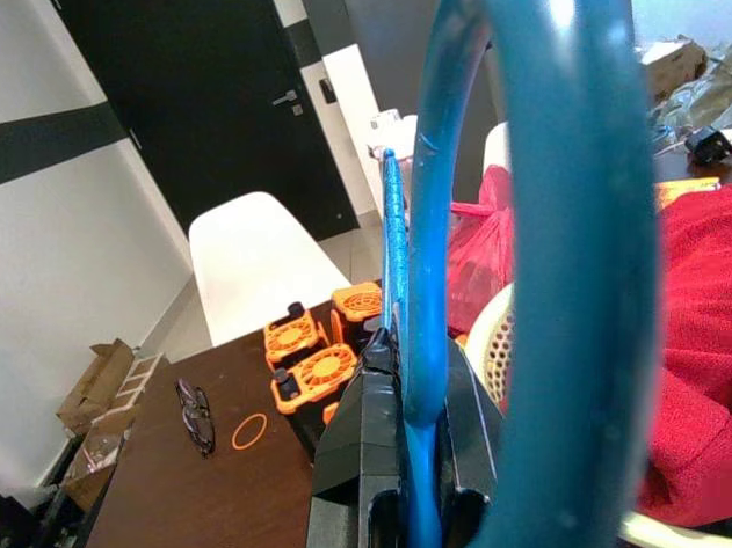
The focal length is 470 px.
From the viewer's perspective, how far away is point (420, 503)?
2.55 inches

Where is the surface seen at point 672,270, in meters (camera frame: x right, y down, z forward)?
(0.207, -0.002, 0.312)

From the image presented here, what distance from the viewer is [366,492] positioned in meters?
0.06

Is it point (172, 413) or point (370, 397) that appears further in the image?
point (172, 413)

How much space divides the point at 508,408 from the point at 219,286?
1.18 m

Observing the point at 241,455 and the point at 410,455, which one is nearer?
the point at 410,455

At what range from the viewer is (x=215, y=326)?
1164 mm

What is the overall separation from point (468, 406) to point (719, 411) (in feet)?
0.65

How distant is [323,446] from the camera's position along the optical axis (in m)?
0.07

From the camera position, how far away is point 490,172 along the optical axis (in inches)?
20.33

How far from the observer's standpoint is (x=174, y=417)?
59.8 centimetres

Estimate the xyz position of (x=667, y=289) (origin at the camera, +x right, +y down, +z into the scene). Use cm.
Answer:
(18.4, 0.9, 28.3)

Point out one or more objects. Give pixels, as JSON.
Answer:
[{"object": "blue hanger", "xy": [565, 228]}]

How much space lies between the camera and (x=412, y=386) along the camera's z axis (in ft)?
0.23

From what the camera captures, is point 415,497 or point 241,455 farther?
point 241,455

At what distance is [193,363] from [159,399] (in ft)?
0.25

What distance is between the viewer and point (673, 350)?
241 millimetres

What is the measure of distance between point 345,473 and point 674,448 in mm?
190
